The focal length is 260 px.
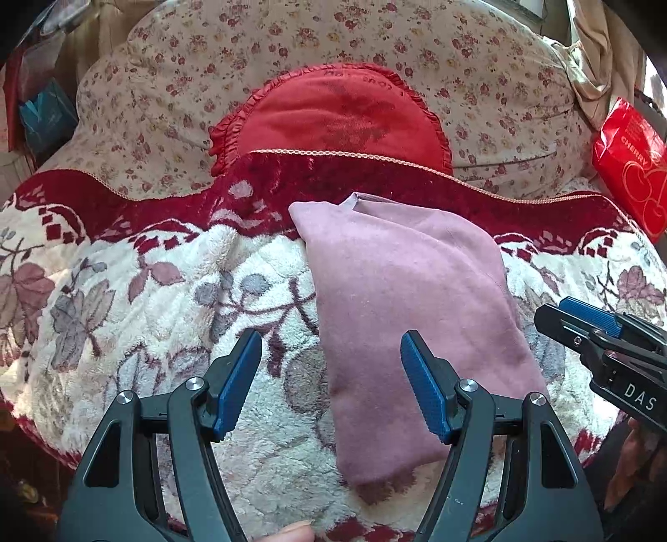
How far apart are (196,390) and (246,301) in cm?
15.2

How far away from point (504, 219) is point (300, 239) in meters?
0.362

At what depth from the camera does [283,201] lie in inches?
11.62

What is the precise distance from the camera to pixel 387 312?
0.168 metres

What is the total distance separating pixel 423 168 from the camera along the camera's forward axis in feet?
1.108

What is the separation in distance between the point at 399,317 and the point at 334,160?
231 mm

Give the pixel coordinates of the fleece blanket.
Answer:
[167,300]

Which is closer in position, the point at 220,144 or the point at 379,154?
the point at 379,154

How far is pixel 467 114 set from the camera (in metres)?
0.419

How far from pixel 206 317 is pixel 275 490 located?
14.4 centimetres

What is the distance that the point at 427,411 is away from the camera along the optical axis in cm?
7.8

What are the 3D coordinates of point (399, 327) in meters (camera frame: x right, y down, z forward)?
(0.046, 0.036, 0.165)

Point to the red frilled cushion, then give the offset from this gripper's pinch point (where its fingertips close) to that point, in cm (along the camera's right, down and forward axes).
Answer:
[334,117], offset (0.6, -26.1, 19.4)

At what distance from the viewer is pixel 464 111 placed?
41.9cm

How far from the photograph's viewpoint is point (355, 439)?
123 mm

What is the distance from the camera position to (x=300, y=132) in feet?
1.068

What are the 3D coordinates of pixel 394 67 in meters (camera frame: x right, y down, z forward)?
(0.133, -0.423, 0.390)

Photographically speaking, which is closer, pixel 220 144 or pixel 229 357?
pixel 229 357
